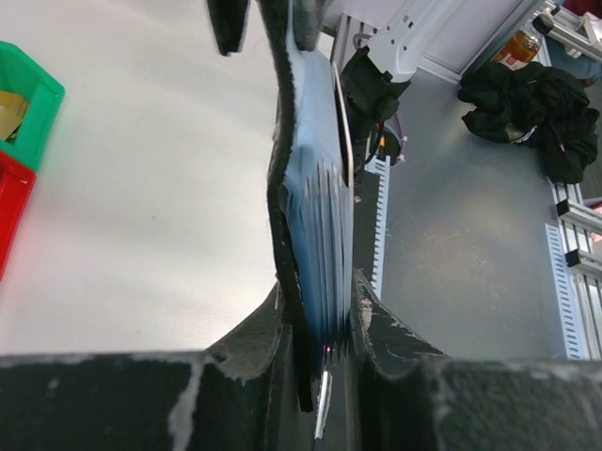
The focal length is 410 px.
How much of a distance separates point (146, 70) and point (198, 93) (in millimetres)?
74

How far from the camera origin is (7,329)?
1.292 ft

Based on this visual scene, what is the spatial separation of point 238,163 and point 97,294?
23.9 centimetres

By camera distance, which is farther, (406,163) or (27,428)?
(406,163)

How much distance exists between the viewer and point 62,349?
40.1cm

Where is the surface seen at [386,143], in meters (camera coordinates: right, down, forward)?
(0.145, -0.140, 0.683)

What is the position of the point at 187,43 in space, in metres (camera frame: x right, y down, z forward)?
(-0.173, -0.278, 0.633)

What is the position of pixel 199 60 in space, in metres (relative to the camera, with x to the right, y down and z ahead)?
(-0.152, -0.250, 0.626)

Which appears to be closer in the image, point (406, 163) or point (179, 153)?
point (179, 153)

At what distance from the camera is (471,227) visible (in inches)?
26.20

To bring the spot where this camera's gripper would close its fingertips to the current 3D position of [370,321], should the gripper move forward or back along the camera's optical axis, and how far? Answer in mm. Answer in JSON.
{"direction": "back", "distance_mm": 56}

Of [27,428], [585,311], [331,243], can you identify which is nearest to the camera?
[27,428]

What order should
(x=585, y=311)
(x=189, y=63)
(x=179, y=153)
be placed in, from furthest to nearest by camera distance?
(x=585, y=311) > (x=189, y=63) > (x=179, y=153)

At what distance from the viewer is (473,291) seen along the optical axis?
0.605 meters

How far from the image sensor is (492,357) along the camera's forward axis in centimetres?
56.0

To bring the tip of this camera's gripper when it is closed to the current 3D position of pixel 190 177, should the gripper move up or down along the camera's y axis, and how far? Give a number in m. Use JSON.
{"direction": "up", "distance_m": 0.081}

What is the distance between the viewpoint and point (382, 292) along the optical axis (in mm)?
548

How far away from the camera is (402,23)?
0.476 m

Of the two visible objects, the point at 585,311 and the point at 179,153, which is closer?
the point at 179,153

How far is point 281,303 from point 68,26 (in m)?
0.631

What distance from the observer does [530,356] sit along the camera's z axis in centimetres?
58.5

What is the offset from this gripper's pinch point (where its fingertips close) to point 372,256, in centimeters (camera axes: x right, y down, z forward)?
(9.2, 2.4, 41.9)

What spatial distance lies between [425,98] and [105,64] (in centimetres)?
55.5

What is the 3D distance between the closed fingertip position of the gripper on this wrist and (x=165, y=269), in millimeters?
358

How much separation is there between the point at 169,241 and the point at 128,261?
0.050 m

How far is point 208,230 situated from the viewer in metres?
0.506

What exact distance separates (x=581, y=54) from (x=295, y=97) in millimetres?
1515
